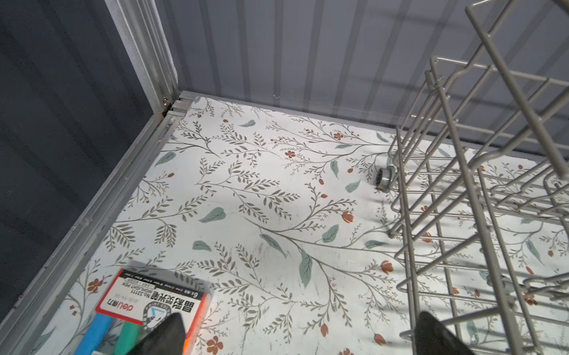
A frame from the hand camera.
What's the as-the-crow-flies distance from the point at (377, 135) to the point at (372, 234), in centimeters?
Answer: Best guess: 18.3 centimetres.
Estimate the distance between the camera and the point at (387, 259). (Unit: centimeters)
Answer: Roughly 28.5 centimetres from the viewpoint.
Could you check which is nearer to the camera, the point at (377, 135) or the point at (372, 234)?
Answer: The point at (372, 234) is closer.
What is the distance between the camera and the point at (218, 265), in centimeters?
Answer: Maybe 27.4 centimetres.
What distance separates the point at (531, 278) from the camera, in centimeters?
Answer: 27.0 centimetres, roughly.
Estimate the camera's range to the point at (100, 30). (Unit: centimeters)
Answer: Estimated at 35.1 centimetres.
how far away is the point at (200, 225) from the camera in this shot
(Unit: centimeters)
Answer: It's 30.2 centimetres away.
